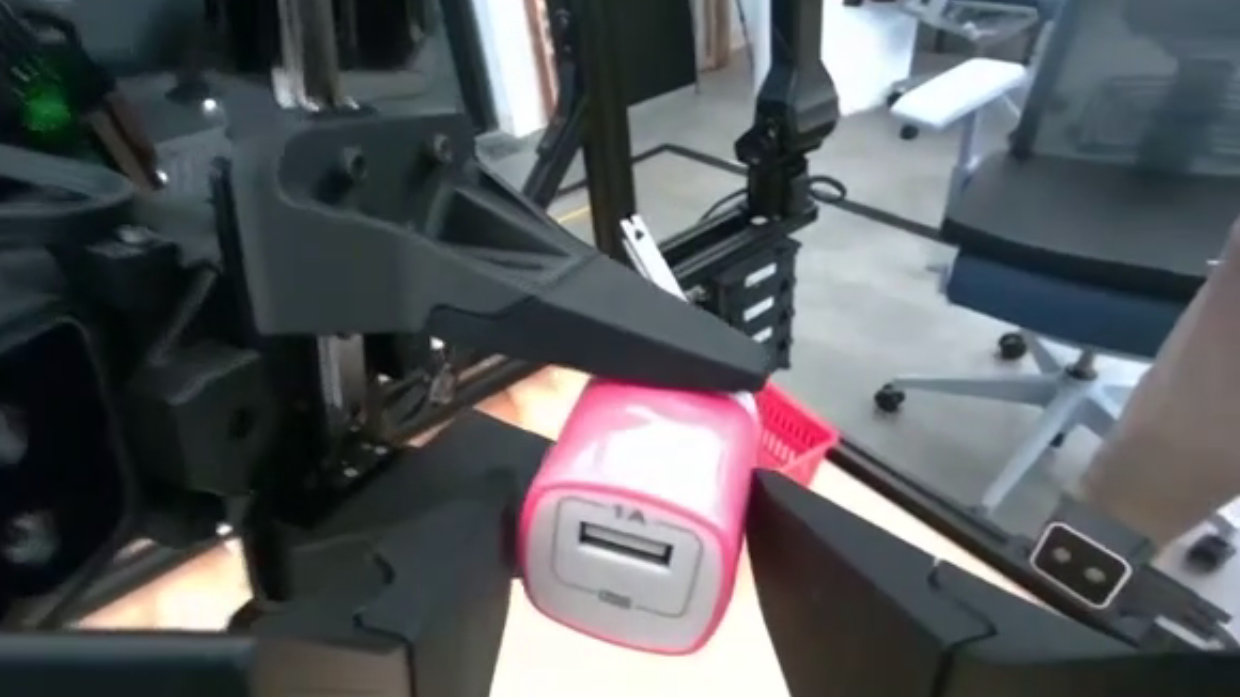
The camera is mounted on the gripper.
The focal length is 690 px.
viewer distance to the pink charger @ (636, 501): 9.3cm.
the pink charger @ (636, 501) breadth: 3.0cm.
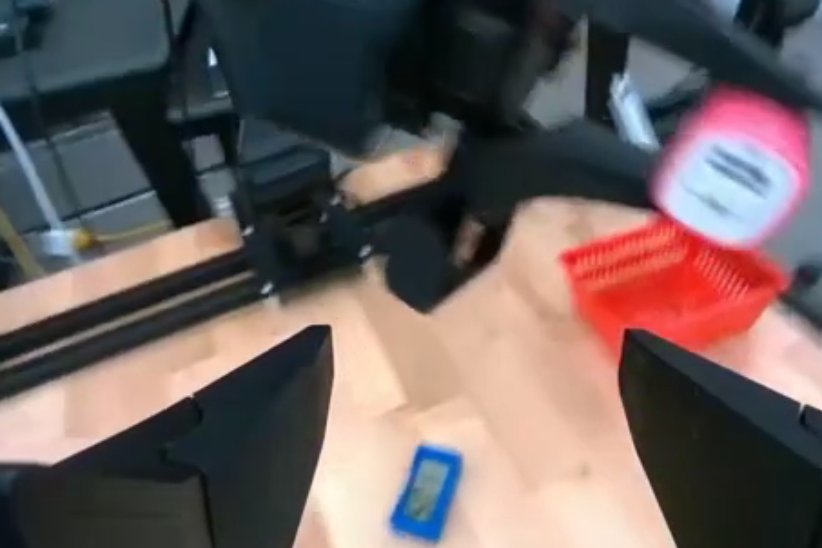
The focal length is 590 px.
viewer distance to the pink charger @ (730, 187): 13.7cm.
